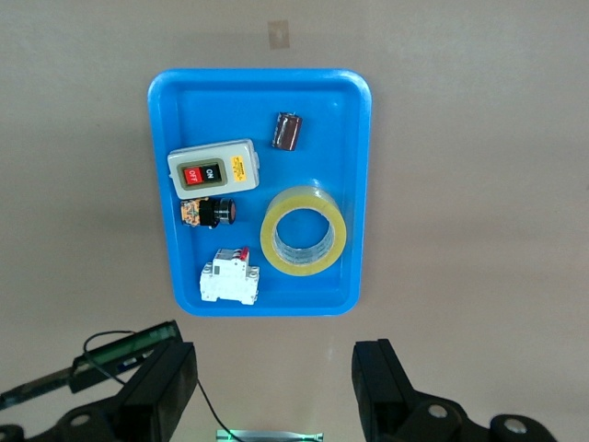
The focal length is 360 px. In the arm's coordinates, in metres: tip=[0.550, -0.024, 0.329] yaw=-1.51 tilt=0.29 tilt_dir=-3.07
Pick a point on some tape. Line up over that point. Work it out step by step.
Tape: pixel (302, 231)
Going straight down, the gripper lands at: (288, 179)
Error right in the image ≈ 0.018 m
Error up in the image ≈ -0.077 m
Image right, in the arm's axes = (cos(yaw), sin(yaw)) = (cos(-1.51), sin(-1.51)) = (0.061, -0.998)
Image up, in the arm's axes = (-sin(yaw), cos(yaw)) = (0.998, 0.061)
Move = error right × image right + error up × image up = 0.018 × (0.061, -0.998) + (-0.077) × (0.998, 0.061) = (-0.076, -0.023) m
Goal = tip + move = (0.550, -0.024) + (-0.076, -0.023) = (0.474, -0.047) m
Distance to move = √((-0.076)² + (-0.023)²) = 0.079 m
Lined up before moving (within 0.02 m)? 0.079 ≥ 0.02, so no
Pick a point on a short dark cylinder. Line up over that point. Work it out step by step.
Short dark cylinder: pixel (289, 132)
Going straight down, the gripper lands at: (288, 179)
Error right in the image ≈ 0.004 m
Error up in the image ≈ 0.064 m
Image right, in the arm's axes = (cos(yaw), sin(yaw)) = (cos(-1.51), sin(-1.51)) = (0.061, -0.998)
Image up, in the arm's axes = (-sin(yaw), cos(yaw)) = (0.998, 0.061)
Move = error right × image right + error up × image up = 0.004 × (0.061, -0.998) + 0.064 × (0.998, 0.061) = (0.064, 0.000) m
Goal = tip + move = (0.550, -0.024) + (0.064, 0.000) = (0.614, -0.024) m
Distance to move = √(0.064² + 0.000²) = 0.064 m
Lined up before moving (within 0.02 m)? 0.064 ≥ 0.02, so no
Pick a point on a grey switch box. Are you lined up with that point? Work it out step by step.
Grey switch box: pixel (214, 168)
Going straight down, the gripper lands at: (288, 179)
Error right in the image ≈ -0.085 m
Error up in the image ≈ 0.027 m
Image right, in the arm's axes = (cos(yaw), sin(yaw)) = (cos(-1.51), sin(-1.51)) = (0.061, -0.998)
Image up, in the arm's axes = (-sin(yaw), cos(yaw)) = (0.998, 0.061)
Move = error right × image right + error up × image up = -0.085 × (0.061, -0.998) + 0.027 × (0.998, 0.061) = (0.022, 0.086) m
Goal = tip + move = (0.550, -0.024) + (0.022, 0.086) = (0.572, 0.062) m
Distance to move = √(0.022² + 0.086²) = 0.089 m
Lined up (within 0.02 m)? 0.089 ≥ 0.02, so no
